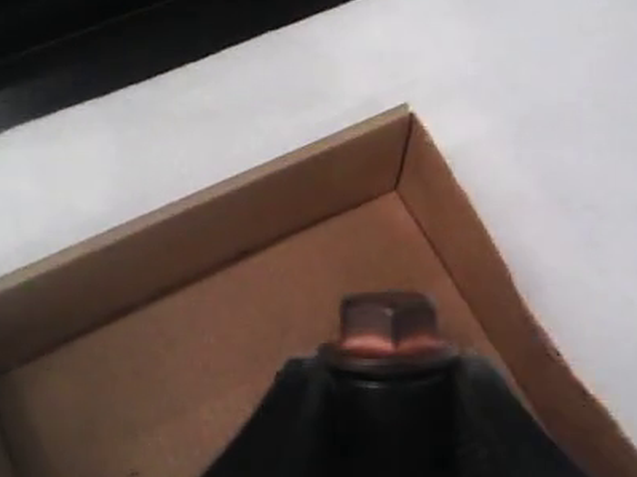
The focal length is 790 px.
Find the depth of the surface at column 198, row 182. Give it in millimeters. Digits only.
294
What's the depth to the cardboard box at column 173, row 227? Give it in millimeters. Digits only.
237
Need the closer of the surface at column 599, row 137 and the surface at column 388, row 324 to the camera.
surface at column 388, row 324
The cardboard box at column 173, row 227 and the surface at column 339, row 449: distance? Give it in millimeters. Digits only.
141
